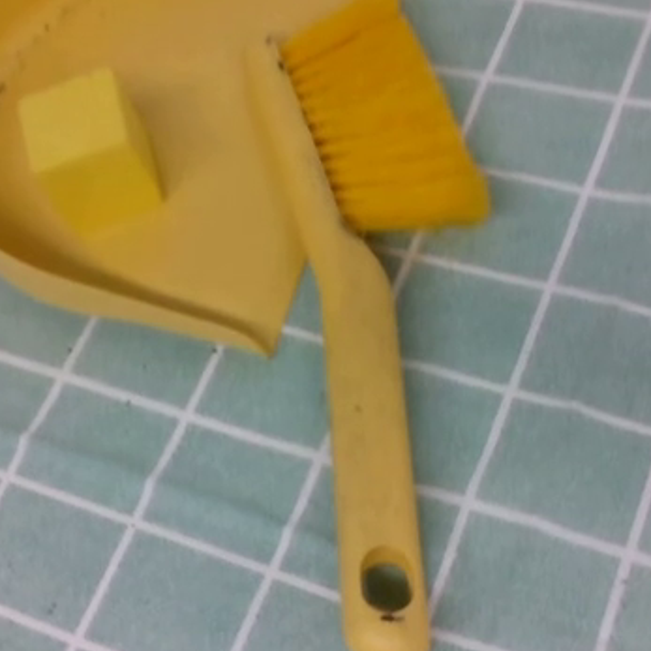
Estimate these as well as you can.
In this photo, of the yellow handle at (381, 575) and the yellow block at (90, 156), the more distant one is the yellow block.
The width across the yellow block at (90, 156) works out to 4.1 cm.
